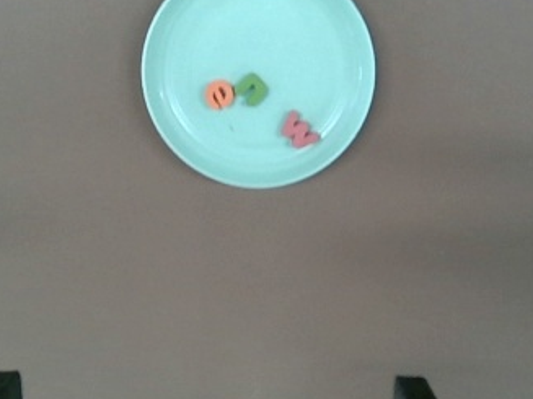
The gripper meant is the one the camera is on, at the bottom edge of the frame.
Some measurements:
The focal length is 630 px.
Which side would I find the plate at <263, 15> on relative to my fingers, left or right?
right
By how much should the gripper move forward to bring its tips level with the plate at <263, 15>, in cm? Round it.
39 cm
